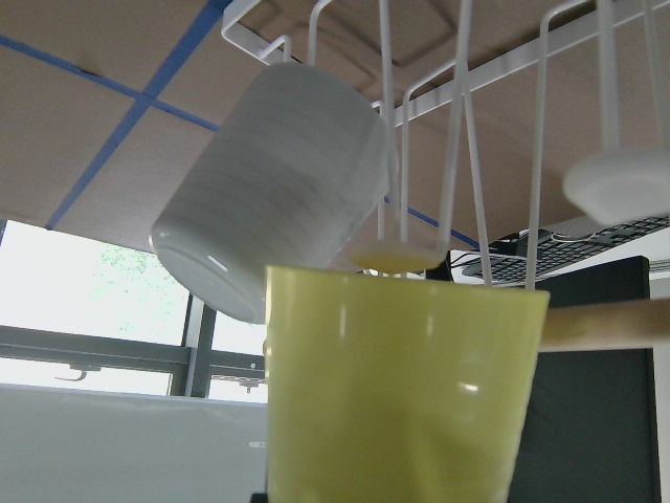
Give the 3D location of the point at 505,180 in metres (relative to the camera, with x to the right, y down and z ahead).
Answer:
(0.148, -0.061, 0.426)

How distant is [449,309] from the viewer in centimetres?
9.3

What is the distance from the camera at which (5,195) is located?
535mm

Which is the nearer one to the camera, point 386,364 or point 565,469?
point 386,364

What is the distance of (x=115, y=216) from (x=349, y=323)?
554mm

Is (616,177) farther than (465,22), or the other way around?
(465,22)

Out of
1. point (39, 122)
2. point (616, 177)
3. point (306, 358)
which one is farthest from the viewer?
point (39, 122)

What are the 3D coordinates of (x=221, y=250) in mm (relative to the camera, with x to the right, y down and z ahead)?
(-37, 0, 157)

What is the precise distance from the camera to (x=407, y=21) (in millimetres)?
257

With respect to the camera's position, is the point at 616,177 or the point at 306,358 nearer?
the point at 616,177

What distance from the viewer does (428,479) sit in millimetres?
99

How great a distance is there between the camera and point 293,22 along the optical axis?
0.863 ft

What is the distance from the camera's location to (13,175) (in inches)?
18.91

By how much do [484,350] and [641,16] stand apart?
0.238 m

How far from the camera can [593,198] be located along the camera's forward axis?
90 mm

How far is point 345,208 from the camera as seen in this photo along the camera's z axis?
0.595 ft

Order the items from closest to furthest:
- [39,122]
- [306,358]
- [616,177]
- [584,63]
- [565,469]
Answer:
[616,177], [306,358], [584,63], [39,122], [565,469]

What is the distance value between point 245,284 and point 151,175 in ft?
1.140

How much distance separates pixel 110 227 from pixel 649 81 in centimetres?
58.5

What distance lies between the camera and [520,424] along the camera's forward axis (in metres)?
0.113

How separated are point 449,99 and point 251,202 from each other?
0.613 feet

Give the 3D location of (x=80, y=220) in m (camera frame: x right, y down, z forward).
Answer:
(-0.317, -0.036, 0.600)

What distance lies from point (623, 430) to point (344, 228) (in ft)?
1.409
